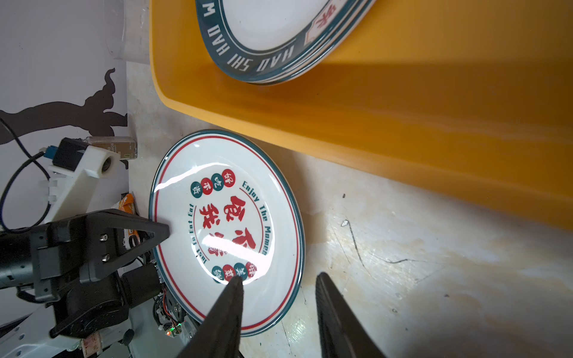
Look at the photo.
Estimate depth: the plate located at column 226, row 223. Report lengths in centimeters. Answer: about 22.4 cm
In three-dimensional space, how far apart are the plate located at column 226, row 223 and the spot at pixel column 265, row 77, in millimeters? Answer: about 151 mm
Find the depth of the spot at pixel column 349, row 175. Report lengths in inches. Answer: about 6.2 in
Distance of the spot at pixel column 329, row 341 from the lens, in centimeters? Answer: about 7.8 cm
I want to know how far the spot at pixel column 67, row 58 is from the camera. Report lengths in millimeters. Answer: about 449 mm
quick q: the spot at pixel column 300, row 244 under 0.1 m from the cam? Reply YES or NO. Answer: NO
